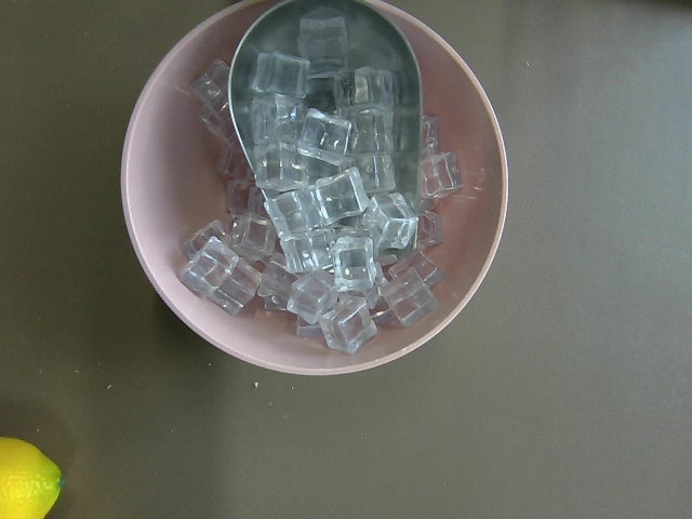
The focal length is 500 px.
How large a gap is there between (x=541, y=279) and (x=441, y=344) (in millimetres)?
90

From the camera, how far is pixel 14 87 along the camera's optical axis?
33.5 cm

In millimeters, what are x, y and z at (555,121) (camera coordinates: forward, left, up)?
(376, -156, 102)

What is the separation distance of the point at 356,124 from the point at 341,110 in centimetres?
1.1

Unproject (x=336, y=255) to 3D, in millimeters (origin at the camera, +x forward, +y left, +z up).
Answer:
(270, 6, 1)

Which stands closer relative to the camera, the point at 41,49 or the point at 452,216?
the point at 452,216

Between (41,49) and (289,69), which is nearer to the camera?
(289,69)

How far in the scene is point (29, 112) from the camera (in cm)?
33.6

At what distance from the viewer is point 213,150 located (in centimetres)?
31.9

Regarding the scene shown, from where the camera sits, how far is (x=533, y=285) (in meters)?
0.374

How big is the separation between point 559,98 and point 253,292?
26.9cm

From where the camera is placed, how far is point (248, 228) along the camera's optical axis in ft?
0.973

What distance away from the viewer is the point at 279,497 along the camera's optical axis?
0.354 meters

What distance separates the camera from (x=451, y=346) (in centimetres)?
36.8

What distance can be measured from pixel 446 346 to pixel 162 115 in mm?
244

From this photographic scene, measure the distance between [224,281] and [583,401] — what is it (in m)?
0.282

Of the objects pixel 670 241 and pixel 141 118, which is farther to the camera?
pixel 670 241

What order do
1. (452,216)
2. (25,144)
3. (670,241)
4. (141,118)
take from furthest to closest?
(670,241)
(25,144)
(452,216)
(141,118)

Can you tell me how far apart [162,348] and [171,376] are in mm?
20

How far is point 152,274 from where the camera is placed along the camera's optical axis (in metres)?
0.250

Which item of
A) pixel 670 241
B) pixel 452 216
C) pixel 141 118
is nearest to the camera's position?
pixel 141 118

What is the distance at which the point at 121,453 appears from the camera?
342 mm

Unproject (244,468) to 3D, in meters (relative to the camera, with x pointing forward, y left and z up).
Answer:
(0.351, 0.072, -0.148)
